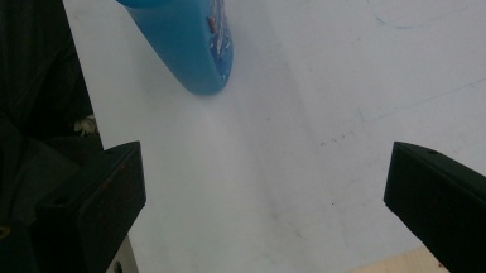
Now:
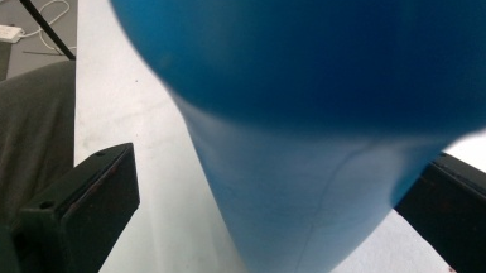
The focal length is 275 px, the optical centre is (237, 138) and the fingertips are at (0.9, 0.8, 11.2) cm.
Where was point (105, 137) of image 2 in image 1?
[89, 12]
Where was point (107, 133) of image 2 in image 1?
[90, 8]
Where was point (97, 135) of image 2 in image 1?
[83, 10]
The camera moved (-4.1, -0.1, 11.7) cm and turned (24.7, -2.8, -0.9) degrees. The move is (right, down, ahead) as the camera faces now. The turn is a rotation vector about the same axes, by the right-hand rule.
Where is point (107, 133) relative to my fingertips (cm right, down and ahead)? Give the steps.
In image 1: (90, 8)
Lens distortion: small, but there's too little parallax to triangulate reliably
Estimated depth ~ 21.4 cm
Right of the camera = (x - centre x) * depth / focal length = (107 - 237) * 21.4 / 275 = -10.1 cm
Down from the camera = (y - centre y) * depth / focal length = (133 - 138) * 21.4 / 275 = -0.4 cm
From the fingertips = (right, down, depth) - fingertips = (-10.1, -0.4, 21.4) - (0.9, 0.8, 11.2) = (-11.0, -1.2, 10.2) cm
Would the fingertips close on that exact spot? no
